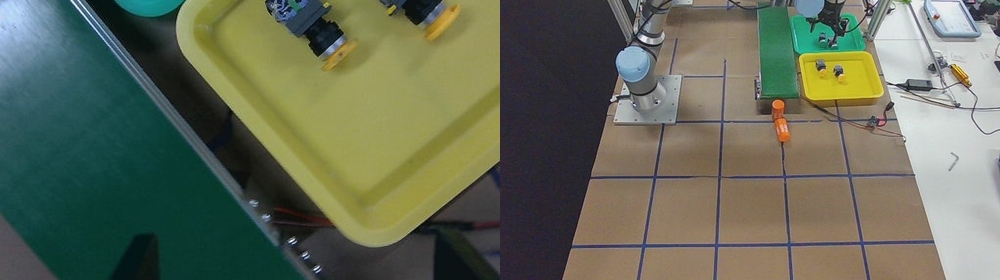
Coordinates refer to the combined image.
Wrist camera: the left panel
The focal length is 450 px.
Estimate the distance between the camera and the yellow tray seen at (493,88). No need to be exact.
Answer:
38 cm
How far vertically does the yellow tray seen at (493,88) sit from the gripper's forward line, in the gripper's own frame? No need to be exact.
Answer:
3 cm up
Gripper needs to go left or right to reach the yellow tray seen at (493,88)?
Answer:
Right
